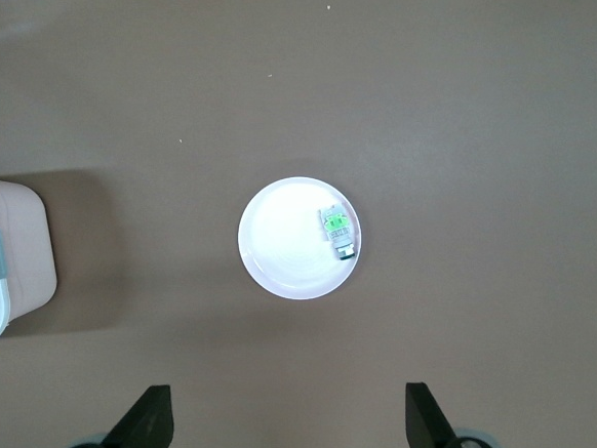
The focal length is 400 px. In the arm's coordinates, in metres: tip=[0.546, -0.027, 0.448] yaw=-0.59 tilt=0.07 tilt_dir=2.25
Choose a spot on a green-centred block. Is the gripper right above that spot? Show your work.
Green-centred block: at (339, 230)
Spot straight below the gripper: (323, 257)
Error right in the image ~ 0.023 m
Error up in the image ~ 0.043 m
Image right, in the arm's axes = (cos(yaw), sin(yaw)) = (cos(-0.59), sin(-0.59)) = (0.831, -0.556)
Image up, in the arm's axes = (-sin(yaw), cos(yaw)) = (0.556, 0.831)
Move = error right * image right + error up * image up = 0.023 * (0.831, -0.556) + 0.043 * (0.556, 0.831) = (0.043, 0.023) m
Target = tip + move = (0.546, -0.027) + (0.043, 0.023) = (0.589, -0.004) m
Distance to move = sqrt(0.043**2 + 0.023**2) = 0.049 m
Lined up (within 0.02 m)? 0.049 >= 0.02, so no
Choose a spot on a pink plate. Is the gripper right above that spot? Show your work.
Pink plate: at (297, 238)
Spot straight below the gripper: (323, 257)
Error right in the image ~ -0.040 m
Error up in the image ~ 0.029 m
Image right, in the arm's axes = (cos(yaw), sin(yaw)) = (cos(-0.59), sin(-0.59)) = (0.831, -0.556)
Image up, in the arm's axes = (-sin(yaw), cos(yaw)) = (0.556, 0.831)
Move = error right * image right + error up * image up = -0.040 * (0.831, -0.556) + 0.029 * (0.556, 0.831) = (-0.017, 0.046) m
Target = tip + move = (0.546, -0.027) + (-0.017, 0.046) = (0.529, 0.019) m
Distance to move = sqrt((-0.017)**2 + 0.046**2) = 0.049 m
Lined up (within 0.02 m)? 0.049 >= 0.02, so no
